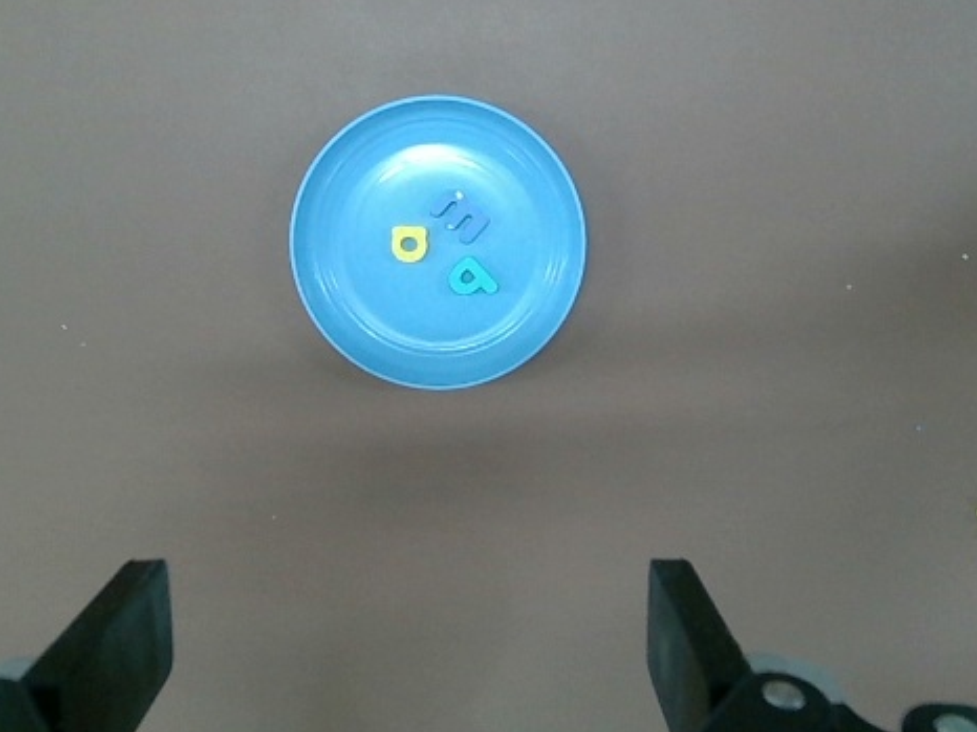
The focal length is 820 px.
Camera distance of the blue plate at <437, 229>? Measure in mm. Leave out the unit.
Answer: 555
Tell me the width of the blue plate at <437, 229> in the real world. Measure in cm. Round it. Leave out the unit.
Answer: 20
